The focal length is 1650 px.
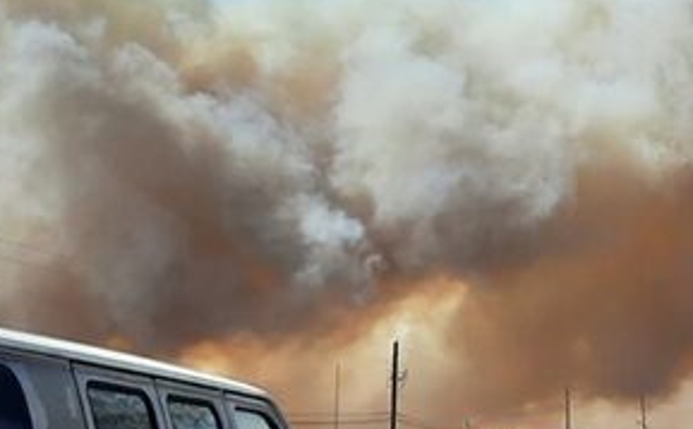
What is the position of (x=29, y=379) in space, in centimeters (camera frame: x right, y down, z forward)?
(-98, 51, 514)

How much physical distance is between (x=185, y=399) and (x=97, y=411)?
79 centimetres

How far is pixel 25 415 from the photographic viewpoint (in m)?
5.04

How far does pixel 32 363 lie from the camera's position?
204 inches

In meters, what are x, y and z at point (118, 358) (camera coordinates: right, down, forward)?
(-0.79, 0.50, 5.78)

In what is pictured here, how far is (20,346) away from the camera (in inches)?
203

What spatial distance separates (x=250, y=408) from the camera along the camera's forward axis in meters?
6.87

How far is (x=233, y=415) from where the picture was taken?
664 cm

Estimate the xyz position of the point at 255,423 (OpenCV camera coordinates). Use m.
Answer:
(-0.38, 0.86, 6.89)

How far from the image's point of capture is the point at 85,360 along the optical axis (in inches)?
218

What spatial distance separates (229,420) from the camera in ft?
21.6

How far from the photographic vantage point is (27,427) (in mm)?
5032

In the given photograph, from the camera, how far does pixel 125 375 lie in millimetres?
5794
